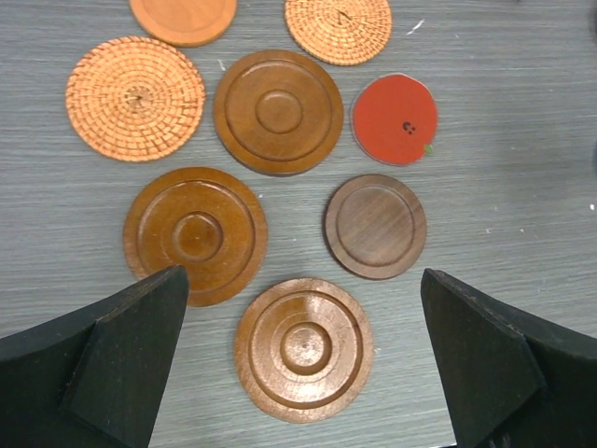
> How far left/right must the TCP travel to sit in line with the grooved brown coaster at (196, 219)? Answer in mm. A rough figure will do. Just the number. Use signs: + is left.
86
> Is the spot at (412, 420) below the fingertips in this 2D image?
yes
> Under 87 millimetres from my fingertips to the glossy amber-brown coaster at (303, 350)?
no
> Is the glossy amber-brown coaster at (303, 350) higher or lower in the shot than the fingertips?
lower
